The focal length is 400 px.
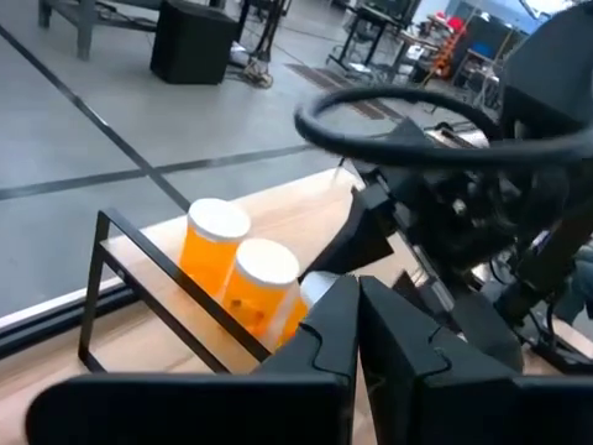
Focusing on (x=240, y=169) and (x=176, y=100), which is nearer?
(x=240, y=169)

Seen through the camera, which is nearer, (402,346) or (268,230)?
(402,346)

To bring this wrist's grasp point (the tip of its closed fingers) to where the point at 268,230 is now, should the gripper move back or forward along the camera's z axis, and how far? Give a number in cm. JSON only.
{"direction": "forward", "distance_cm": 32.2}

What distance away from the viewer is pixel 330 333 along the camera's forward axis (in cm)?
7.0

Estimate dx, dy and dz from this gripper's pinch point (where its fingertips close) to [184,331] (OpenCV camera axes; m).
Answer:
(-0.100, 0.060, 0.190)

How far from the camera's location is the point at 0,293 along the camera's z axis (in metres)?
1.398

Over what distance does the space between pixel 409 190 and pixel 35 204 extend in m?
1.925

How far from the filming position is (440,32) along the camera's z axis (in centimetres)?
482.3

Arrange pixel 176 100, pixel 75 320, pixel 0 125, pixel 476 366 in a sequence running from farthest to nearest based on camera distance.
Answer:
pixel 176 100 → pixel 0 125 → pixel 75 320 → pixel 476 366

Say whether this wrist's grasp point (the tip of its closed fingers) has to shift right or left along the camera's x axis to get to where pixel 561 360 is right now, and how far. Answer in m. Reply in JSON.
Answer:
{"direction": "right", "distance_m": 0.447}

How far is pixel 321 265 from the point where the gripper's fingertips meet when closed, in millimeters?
200

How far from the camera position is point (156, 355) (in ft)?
1.418

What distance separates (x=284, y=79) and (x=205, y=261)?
4661 millimetres

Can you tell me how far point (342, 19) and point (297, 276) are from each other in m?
6.658

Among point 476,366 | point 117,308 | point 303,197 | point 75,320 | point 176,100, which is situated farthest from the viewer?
point 176,100

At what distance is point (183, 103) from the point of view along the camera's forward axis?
320.1 centimetres

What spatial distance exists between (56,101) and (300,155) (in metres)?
1.666

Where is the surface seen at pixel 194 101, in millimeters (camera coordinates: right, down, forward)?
(-816, -973, 3305)

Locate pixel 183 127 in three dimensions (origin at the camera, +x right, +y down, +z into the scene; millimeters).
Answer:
(-785, -662, 2874)

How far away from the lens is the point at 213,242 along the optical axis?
290mm

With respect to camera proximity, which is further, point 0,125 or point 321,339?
point 0,125

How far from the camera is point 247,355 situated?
0.958 feet

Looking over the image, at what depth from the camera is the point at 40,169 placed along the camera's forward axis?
1976 millimetres

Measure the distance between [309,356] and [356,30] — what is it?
20.700 ft

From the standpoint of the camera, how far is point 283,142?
10.813ft

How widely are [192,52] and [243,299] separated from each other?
349.9cm

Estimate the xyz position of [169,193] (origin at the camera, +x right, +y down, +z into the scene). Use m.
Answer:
(-0.671, -0.154, 2.194)
